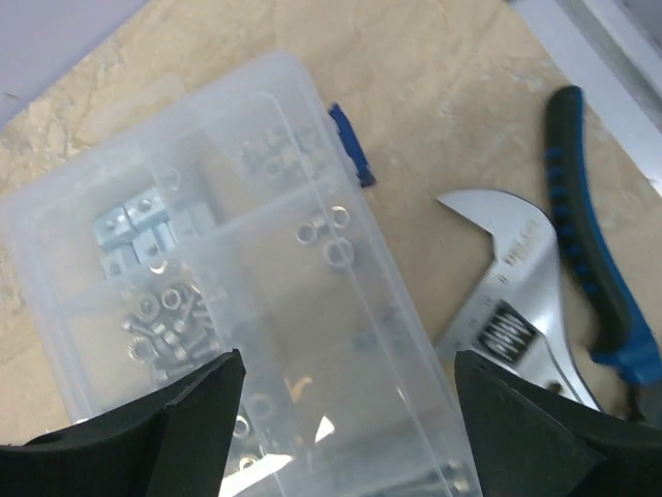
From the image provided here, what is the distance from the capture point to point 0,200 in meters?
0.23

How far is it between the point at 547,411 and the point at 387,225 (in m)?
0.12

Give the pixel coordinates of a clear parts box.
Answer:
(240, 280)

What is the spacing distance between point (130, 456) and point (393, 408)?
0.12 meters

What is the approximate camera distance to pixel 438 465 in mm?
177

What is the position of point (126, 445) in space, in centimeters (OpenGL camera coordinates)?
(-3.3, -3.2, -7.3)

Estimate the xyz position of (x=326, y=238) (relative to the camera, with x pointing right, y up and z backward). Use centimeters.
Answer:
(-0.2, 0.4, -19.1)

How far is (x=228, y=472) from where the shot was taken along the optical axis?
0.19 meters

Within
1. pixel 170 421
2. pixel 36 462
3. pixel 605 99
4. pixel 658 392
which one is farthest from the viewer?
pixel 605 99

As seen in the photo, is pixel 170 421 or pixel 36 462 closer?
pixel 36 462

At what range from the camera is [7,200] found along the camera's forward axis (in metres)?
0.23

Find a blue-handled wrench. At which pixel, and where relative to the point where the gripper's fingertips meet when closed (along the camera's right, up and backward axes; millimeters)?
(530, 290), offset (69, 22, -19)

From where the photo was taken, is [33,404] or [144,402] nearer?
[144,402]

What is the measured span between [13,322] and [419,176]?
21.1cm

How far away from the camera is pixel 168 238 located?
8.19 inches

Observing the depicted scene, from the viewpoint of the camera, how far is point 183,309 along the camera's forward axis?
0.20m

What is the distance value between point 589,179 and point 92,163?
0.731ft

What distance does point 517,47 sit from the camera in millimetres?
182

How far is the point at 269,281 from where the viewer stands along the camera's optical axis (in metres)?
0.20
